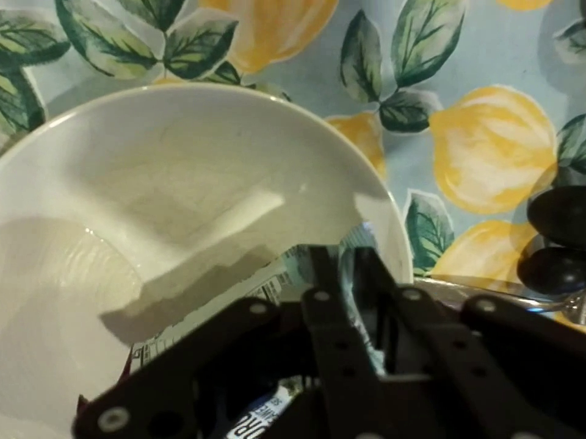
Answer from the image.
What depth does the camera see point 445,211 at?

Its depth is about 0.265 m.

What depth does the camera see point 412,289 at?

Its depth is about 0.132 m.

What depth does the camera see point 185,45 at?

Its depth is about 0.196 m.

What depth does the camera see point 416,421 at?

Its depth is about 0.086 m.

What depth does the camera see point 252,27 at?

Its depth is about 0.203 m.

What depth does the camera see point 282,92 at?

Its depth is about 0.215 m.

